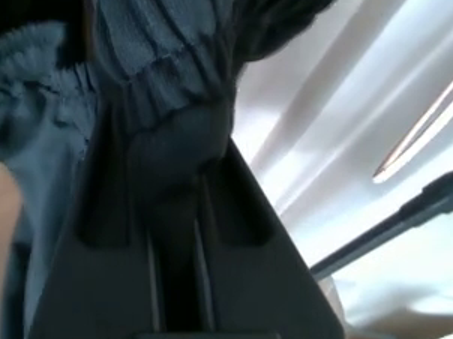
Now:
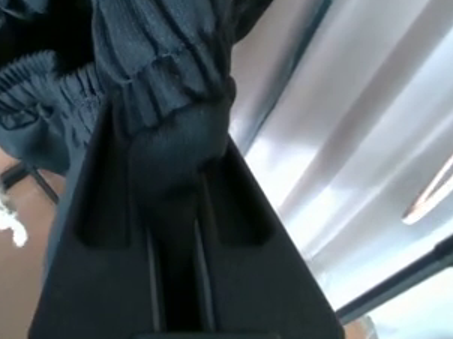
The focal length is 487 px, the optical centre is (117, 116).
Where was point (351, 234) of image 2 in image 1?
[314, 195]
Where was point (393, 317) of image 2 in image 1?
[354, 273]
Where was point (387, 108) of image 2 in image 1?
[349, 71]
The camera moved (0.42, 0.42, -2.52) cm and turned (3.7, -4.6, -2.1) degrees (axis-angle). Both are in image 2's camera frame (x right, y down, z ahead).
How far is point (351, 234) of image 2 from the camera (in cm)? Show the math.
In image 1: (314, 195)
Lens distortion: small
With the camera's turn undone = (314, 195) rotated by (-3.7, 4.6, 2.1) degrees = (360, 240)
Disparity in x = 360 - 351 = 9 px, too small to triangulate
Depth by eye ≈ 102.6 cm
